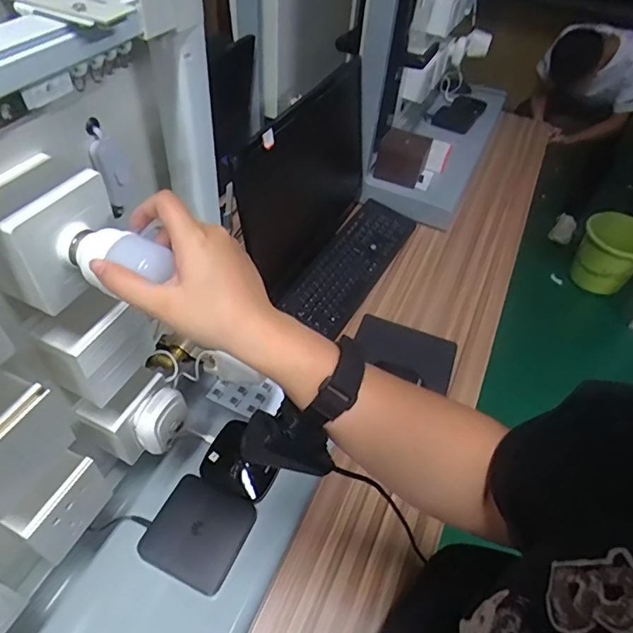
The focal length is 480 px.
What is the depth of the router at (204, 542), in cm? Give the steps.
Endpoints: (222, 491), (175, 578)
Actual size ≈ 12.7 cm
Apparent size = √((222 - 175)² + (578 - 491)²) = 99 px
Depth = focal length · actual size / apparent size = 480 · 12.7 / 99 = 61.6 cm
